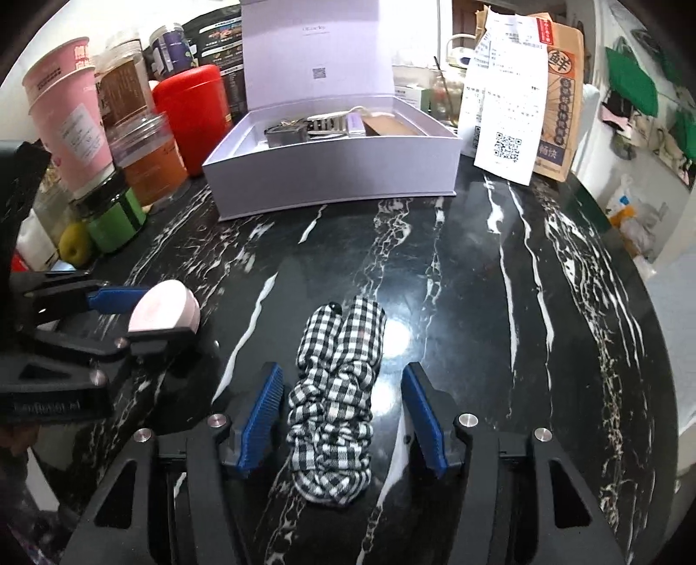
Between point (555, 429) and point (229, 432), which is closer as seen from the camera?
point (229, 432)

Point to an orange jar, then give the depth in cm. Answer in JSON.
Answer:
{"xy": [145, 161], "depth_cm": 21.0}

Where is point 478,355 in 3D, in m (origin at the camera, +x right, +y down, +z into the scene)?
(0.074, 0.032, 0.130)

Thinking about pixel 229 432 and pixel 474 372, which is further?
pixel 474 372

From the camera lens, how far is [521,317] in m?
0.142

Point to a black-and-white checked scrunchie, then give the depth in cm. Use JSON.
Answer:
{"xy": [338, 404], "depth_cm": 10.3}

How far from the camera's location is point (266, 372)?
0.108 metres

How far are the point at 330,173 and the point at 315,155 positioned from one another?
0.021 metres

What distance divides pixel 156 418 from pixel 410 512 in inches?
5.56

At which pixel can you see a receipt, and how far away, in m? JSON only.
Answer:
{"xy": [513, 112], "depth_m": 0.211}

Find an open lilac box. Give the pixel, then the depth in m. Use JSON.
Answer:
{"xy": [334, 161], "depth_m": 0.196}

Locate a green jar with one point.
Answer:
(115,217)

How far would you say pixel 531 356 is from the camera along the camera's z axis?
0.412 feet

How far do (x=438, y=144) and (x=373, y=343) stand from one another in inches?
6.89

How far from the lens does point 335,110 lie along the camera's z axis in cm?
33.2

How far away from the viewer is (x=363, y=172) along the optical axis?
206mm

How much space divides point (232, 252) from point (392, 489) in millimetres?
190

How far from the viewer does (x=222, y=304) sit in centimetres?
16.4

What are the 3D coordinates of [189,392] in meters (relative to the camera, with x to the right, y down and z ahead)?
(-0.086, 0.054, 0.126)

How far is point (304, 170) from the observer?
0.654 feet

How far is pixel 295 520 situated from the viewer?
0.282ft

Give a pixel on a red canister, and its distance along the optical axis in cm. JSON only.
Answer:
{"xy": [193, 112], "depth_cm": 23.7}

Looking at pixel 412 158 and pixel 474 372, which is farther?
pixel 412 158
